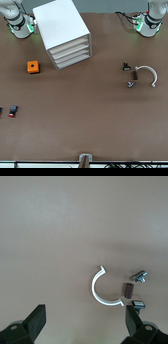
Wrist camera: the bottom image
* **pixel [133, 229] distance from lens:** 51.6 centimeters
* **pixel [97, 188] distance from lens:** 48.9 centimeters
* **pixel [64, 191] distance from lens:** 49.8 centimeters
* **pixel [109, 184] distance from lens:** 48.4 centimeters
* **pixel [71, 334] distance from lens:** 64.2 centimeters
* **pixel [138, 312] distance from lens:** 58.1 centimeters
